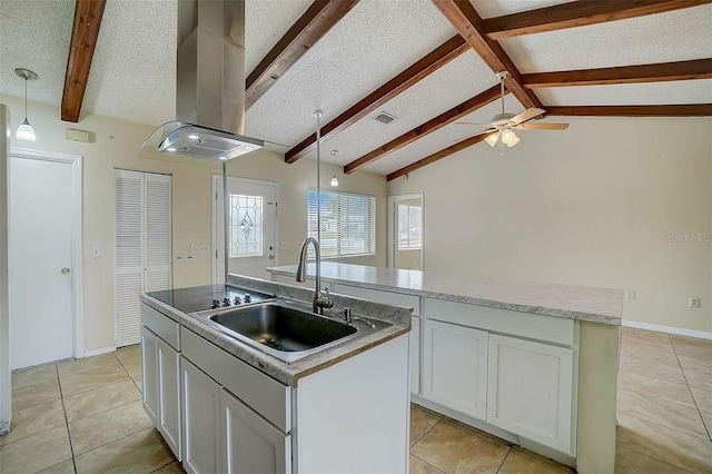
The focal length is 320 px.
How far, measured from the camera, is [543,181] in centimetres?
501

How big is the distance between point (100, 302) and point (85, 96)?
204 centimetres

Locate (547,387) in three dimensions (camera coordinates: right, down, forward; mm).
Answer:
(1035, 813, 1727)

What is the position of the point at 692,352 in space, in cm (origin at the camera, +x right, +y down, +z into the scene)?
(364, 125, 346)

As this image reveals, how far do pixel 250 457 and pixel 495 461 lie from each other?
4.77 feet

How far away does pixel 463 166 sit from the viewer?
5844mm

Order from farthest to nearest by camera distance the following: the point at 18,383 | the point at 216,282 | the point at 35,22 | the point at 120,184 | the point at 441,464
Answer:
the point at 216,282, the point at 120,184, the point at 18,383, the point at 35,22, the point at 441,464

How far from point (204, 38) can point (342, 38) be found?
4.37 feet

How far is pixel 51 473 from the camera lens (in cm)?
174

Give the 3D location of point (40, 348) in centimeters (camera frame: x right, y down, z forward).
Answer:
(-303, 107, 307)

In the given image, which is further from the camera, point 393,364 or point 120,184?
point 120,184

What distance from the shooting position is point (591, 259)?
4633 mm

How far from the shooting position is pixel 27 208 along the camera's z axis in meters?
2.95

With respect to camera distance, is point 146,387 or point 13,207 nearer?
point 146,387

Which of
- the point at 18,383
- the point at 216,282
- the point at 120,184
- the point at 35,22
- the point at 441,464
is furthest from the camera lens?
the point at 216,282

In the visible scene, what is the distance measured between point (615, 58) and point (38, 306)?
601 centimetres

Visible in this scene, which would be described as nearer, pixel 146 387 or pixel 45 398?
pixel 146 387

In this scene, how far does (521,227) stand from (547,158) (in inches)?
44.5

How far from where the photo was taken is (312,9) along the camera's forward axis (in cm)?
239

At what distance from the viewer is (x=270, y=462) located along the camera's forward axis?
103cm

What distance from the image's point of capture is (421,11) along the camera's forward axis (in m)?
2.61

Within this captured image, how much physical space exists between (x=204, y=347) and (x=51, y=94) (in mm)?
3144

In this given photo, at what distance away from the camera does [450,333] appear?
6.78 ft
